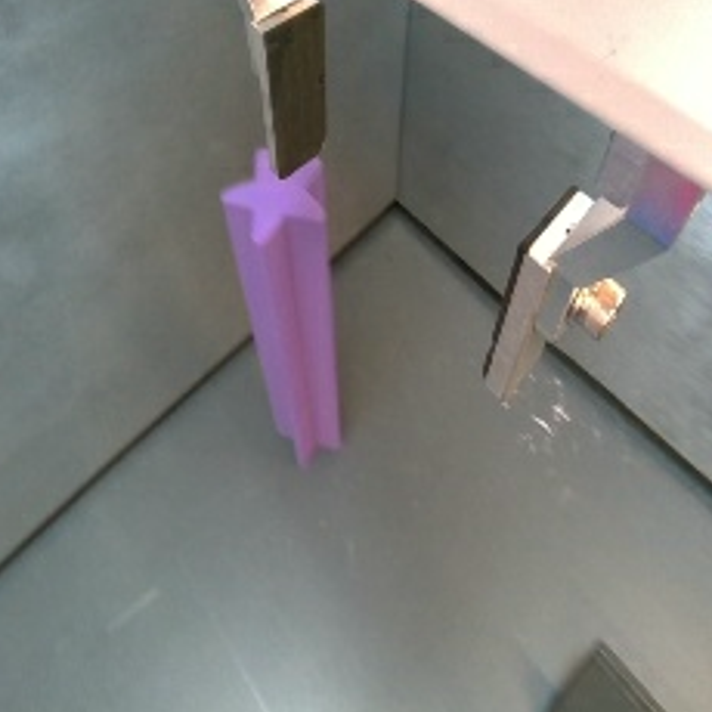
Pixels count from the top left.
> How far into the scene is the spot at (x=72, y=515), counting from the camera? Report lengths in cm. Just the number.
29.8
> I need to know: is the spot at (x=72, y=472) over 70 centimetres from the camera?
No
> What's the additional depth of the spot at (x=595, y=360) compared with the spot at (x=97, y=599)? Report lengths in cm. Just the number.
4.4
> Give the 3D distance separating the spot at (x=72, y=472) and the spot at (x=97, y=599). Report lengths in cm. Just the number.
5.9
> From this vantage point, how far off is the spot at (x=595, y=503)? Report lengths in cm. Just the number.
29.6
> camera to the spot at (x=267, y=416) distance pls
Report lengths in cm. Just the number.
32.6
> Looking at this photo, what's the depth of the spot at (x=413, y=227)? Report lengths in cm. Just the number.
39.8
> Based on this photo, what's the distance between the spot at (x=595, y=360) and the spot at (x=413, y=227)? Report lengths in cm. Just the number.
15.9
